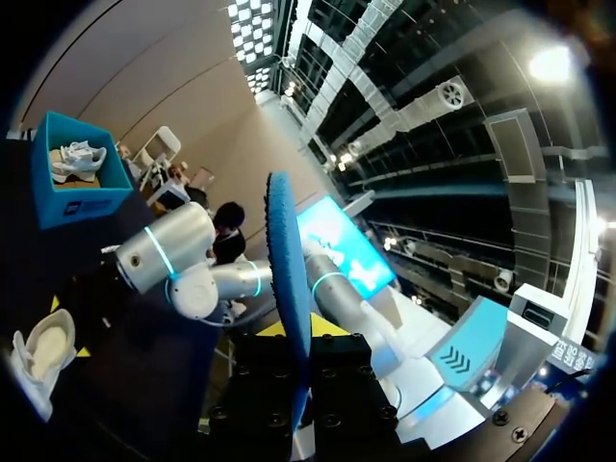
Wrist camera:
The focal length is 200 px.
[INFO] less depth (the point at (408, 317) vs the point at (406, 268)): point at (408, 317)
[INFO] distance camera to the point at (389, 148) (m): 5.4
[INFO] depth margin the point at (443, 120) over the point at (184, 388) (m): 2.8
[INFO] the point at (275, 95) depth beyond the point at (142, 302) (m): 6.5
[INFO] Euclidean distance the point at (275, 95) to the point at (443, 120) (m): 6.6
